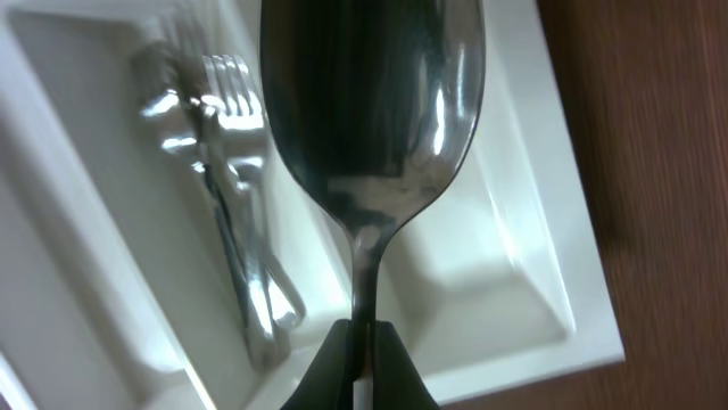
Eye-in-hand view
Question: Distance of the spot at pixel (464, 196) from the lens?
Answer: 8.6 in

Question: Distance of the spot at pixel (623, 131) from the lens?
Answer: 8.0 in

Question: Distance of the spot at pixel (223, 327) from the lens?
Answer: 9.2 in

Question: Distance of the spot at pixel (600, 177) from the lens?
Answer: 8.3 in

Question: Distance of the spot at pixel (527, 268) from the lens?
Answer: 8.6 in

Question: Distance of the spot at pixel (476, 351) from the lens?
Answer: 7.9 in

